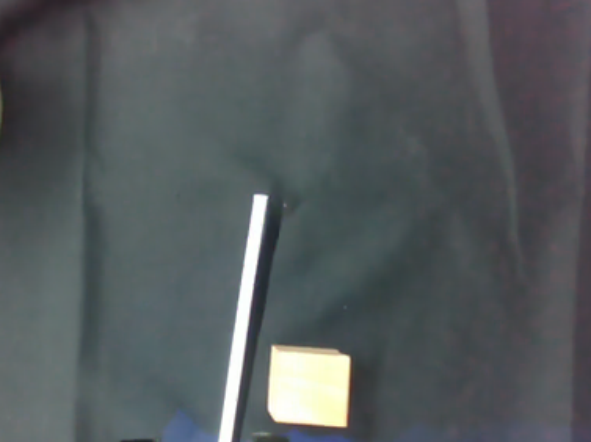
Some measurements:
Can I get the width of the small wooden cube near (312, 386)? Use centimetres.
3.4 cm.
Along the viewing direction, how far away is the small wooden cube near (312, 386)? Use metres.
0.295 m.
